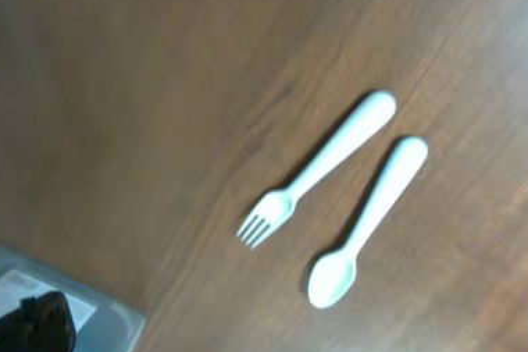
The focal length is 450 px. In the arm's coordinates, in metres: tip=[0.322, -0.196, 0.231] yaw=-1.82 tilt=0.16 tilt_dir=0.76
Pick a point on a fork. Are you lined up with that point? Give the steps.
Fork: pixel (316, 167)
Spot straight below the gripper: (337, 87)
Offset right in the picture ~ -0.013 m
Offset up in the picture ~ -0.058 m
Picture right, in the arm's axes = (cos(yaw), sin(yaw)) = (cos(-1.82), sin(-1.82)) = (-0.247, -0.969)
Picture up, in the arm's axes = (-sin(yaw), cos(yaw)) = (0.969, -0.247)
Move = offset right * picture right + offset up * picture up = -0.013 * (-0.247, -0.969) + (-0.058) * (0.969, -0.247) = (-0.053, 0.027) m
New position = tip + move = (0.322, -0.196) + (-0.053, 0.027) = (0.269, -0.169) m
Distance to move = sqrt((-0.053)**2 + 0.027**2) = 0.059 m
Lined up (within 0.02 m)? 0.059 >= 0.02, so no
